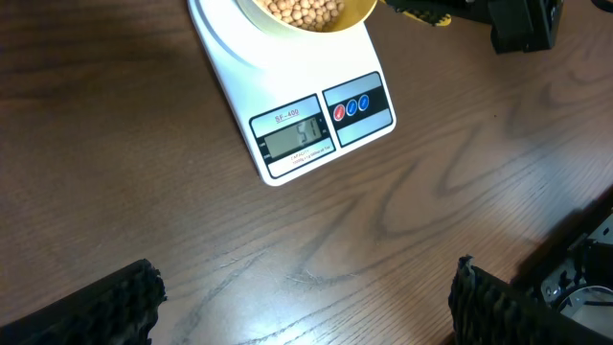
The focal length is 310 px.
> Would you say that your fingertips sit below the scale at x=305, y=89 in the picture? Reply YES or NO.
YES
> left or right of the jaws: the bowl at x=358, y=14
right
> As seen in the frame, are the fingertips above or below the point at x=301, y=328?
above
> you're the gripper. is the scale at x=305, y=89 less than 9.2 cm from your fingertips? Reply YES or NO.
NO
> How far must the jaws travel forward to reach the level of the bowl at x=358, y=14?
19.7 cm
